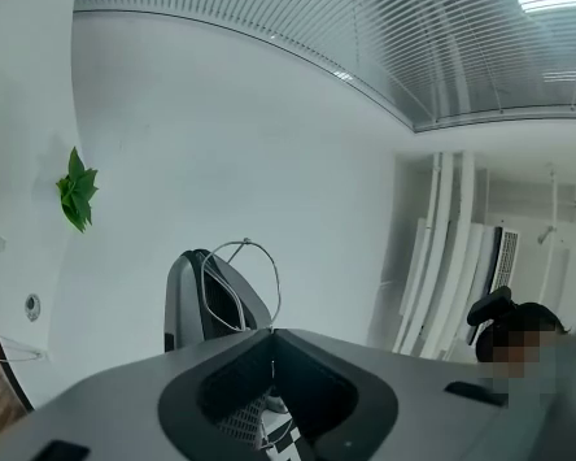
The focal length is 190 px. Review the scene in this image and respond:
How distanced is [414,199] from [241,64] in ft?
5.512

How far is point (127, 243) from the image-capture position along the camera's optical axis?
61.7cm

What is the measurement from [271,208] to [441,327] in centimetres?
148.1

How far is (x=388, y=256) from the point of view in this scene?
1471 mm

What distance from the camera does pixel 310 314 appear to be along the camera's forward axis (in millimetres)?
1116

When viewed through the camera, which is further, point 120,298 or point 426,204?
point 426,204

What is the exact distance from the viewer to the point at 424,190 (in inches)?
61.44

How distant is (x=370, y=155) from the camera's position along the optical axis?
121.6 centimetres

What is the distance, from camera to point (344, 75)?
677 millimetres

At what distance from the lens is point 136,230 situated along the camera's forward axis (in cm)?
63.1

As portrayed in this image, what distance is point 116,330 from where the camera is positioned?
1.980 ft

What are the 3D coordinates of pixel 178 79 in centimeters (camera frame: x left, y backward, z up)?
(43.5, -60.9, 61.2)

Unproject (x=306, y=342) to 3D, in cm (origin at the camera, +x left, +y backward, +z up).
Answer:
(-0.9, -8.4, -5.2)

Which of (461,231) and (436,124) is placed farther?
(461,231)

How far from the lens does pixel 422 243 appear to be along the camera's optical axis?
4.293 ft

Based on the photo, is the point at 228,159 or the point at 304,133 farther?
the point at 304,133

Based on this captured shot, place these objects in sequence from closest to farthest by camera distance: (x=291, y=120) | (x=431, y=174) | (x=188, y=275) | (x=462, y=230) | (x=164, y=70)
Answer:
(x=188, y=275) < (x=164, y=70) < (x=291, y=120) < (x=462, y=230) < (x=431, y=174)

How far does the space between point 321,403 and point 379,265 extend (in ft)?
5.017

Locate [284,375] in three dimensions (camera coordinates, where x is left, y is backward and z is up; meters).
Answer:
(0.001, -0.087, -0.075)

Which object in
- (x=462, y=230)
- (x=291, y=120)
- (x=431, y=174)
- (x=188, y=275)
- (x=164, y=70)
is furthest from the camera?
(x=431, y=174)

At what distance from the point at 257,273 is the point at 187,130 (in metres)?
0.695

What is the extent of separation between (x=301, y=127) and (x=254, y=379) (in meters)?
1.042

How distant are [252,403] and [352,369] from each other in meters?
0.054
